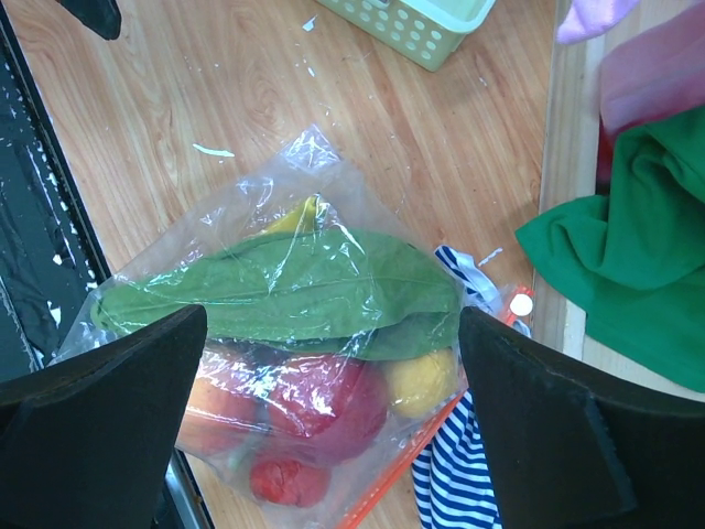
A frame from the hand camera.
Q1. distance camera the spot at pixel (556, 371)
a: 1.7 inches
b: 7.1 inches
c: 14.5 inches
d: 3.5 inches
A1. d: 3.5 inches

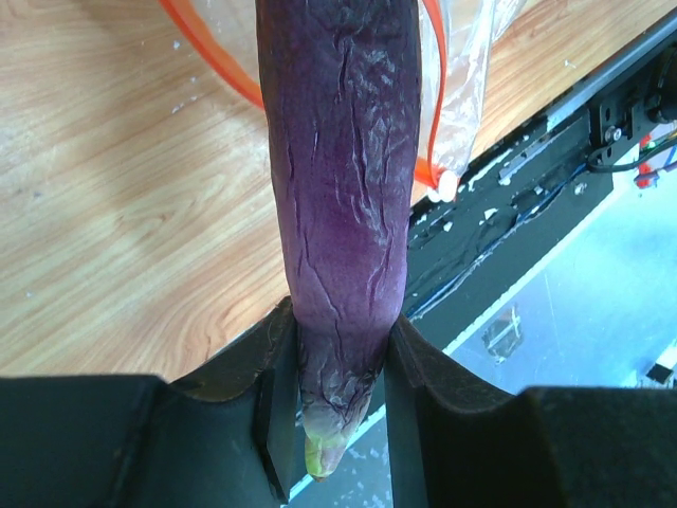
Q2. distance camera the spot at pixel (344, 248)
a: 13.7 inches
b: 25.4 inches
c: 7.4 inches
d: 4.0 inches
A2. d: 4.0 inches

